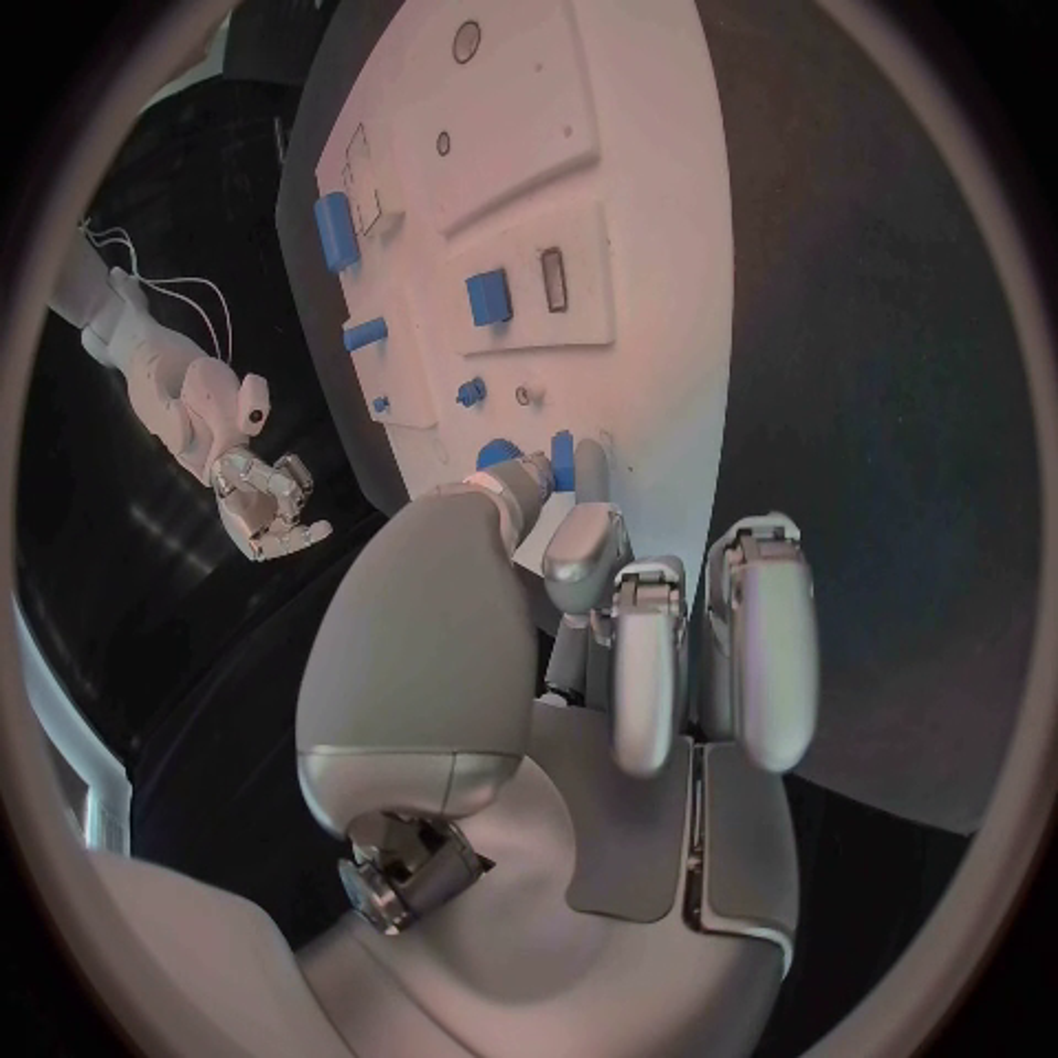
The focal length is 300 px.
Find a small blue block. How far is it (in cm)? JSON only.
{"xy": [490, 298], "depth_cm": 13.8}
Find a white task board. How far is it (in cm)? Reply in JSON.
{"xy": [649, 362], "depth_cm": 12.5}
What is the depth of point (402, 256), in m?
0.187
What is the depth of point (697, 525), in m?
0.147
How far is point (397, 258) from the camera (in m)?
0.191
